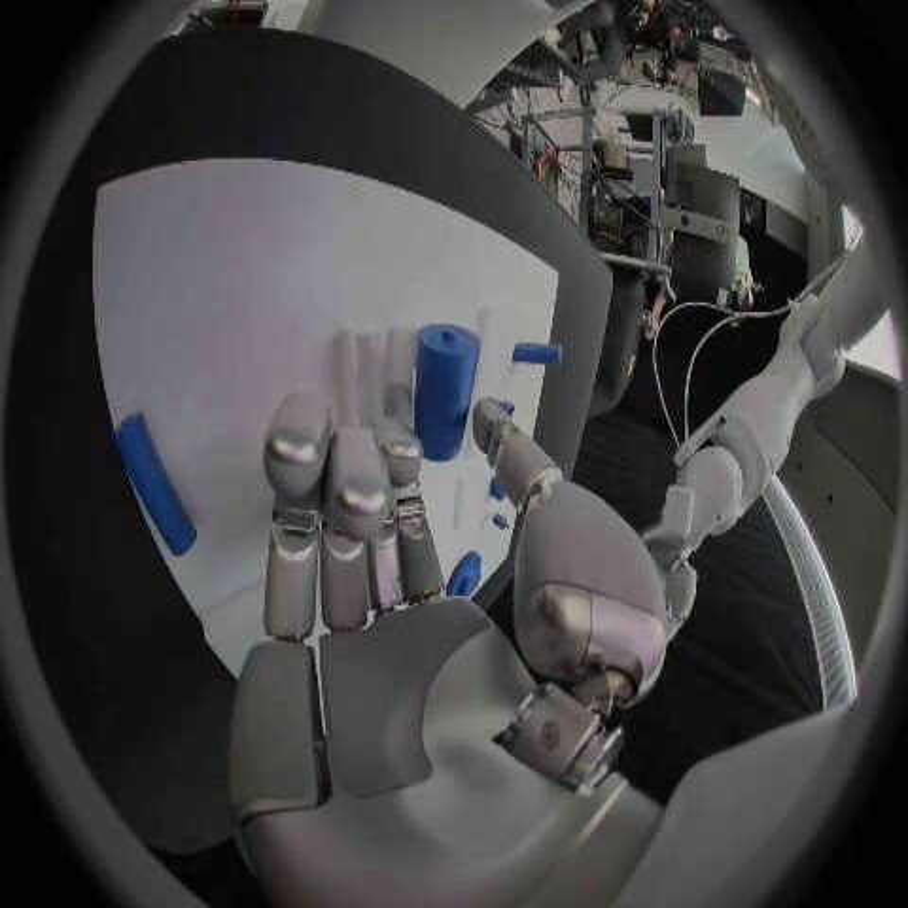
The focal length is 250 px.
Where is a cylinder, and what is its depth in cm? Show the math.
Pixel: (447, 388)
Opposite edges: (414, 392), (473, 394)
Span in the image = √((473 − 414)² + (394 − 392)²) = 59 px
Actual span ≈ 3.3 cm
Distance = focal length × actual span / span in the image = 250 × 3.3 / 59 = 14.0 cm
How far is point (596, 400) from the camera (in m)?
1.28
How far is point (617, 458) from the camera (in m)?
1.87
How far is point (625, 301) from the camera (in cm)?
104.1
